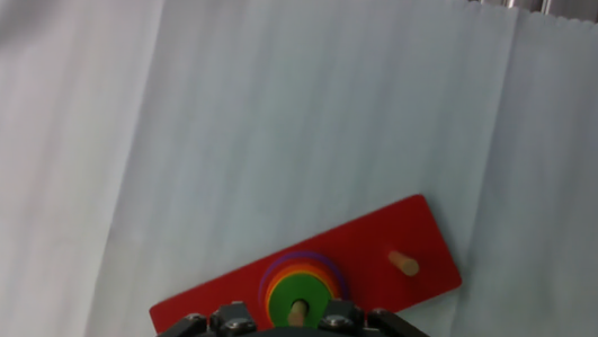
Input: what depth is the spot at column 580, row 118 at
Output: 0.312 m
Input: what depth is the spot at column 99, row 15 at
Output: 0.332 m
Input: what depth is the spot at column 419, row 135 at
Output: 0.316 m
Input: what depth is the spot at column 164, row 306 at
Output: 0.305 m
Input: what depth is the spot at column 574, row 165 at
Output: 0.310 m
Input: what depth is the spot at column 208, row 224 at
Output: 0.319 m
